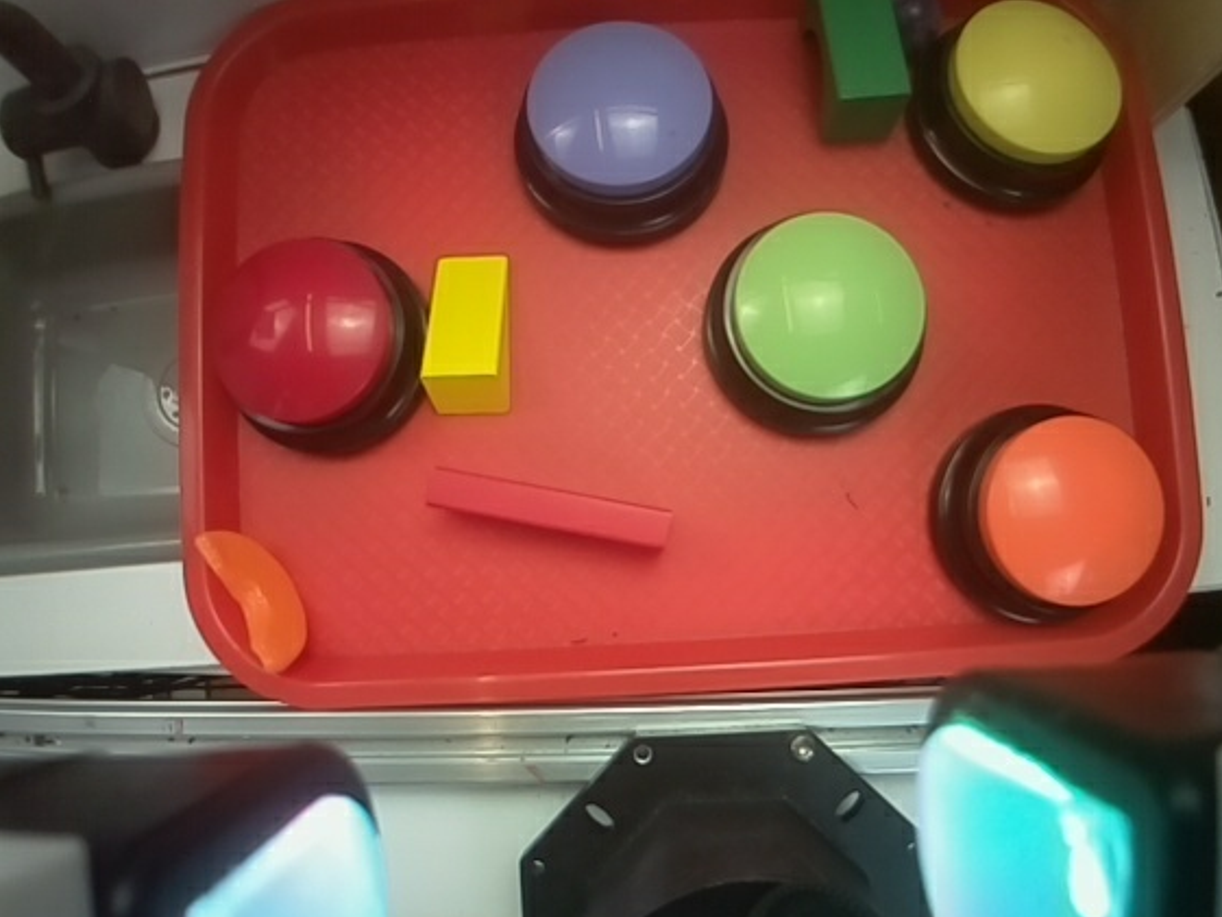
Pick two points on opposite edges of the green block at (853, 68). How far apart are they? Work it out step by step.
True size ≈ 3.3 cm
Edges: (822, 73), (904, 62)
Size in the image = √((904 − 822)² + (73 − 62)²) = 83 px
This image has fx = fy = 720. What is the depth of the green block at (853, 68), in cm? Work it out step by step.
Distance from the camera = focal length × true size ÷ size in the image = 720 × 3.3 ÷ 83 = 28.6 cm
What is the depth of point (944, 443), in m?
0.291
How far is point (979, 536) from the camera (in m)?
0.265
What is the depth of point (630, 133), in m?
0.259
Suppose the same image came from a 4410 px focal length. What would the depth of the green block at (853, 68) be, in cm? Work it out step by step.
Distance from the camera = focal length × true size ÷ size in the image = 4410 × 3.3 ÷ 83 = 175.3 cm
